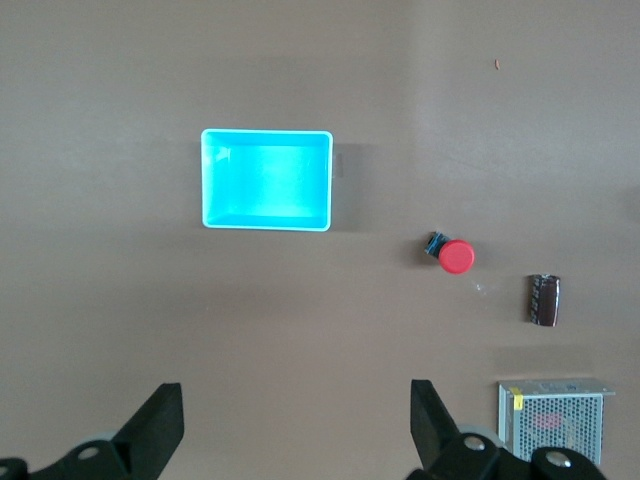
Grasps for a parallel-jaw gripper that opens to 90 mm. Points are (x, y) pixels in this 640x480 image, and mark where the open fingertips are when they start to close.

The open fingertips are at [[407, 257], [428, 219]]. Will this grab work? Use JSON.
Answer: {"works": false, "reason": "misses"}

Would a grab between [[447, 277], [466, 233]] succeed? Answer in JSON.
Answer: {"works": true}

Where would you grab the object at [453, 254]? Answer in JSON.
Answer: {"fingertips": [[435, 273], [464, 231]]}

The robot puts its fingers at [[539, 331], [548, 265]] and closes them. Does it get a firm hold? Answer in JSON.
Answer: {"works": true}

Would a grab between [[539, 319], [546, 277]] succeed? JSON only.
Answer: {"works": false, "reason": "too_narrow"}

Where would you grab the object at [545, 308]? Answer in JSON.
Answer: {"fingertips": [[540, 329], [545, 267]]}

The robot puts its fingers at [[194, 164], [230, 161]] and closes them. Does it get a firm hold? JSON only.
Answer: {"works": true}

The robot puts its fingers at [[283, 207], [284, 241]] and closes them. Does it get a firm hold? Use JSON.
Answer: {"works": true}

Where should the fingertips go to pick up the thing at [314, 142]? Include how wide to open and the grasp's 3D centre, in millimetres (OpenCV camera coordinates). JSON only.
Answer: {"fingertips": [[270, 235], [271, 212]], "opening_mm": 27, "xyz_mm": [-63, -25, 470]}

